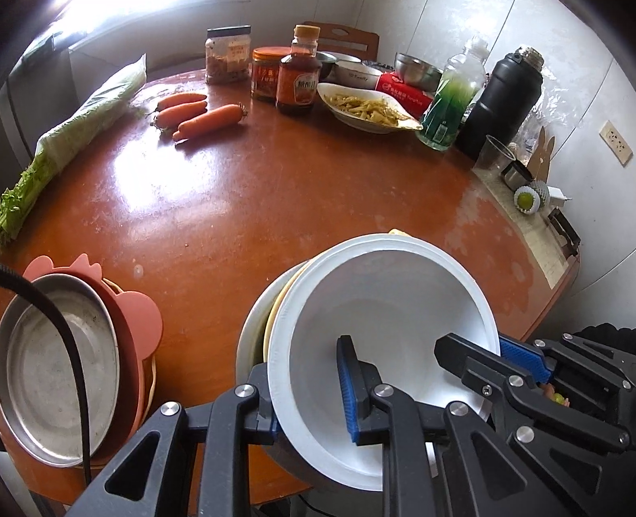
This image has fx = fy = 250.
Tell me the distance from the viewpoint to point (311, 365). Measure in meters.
Maybe 0.106 m.
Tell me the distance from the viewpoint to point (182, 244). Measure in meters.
Maybe 0.193 m.
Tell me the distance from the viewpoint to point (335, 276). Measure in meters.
Maybe 0.101 m.
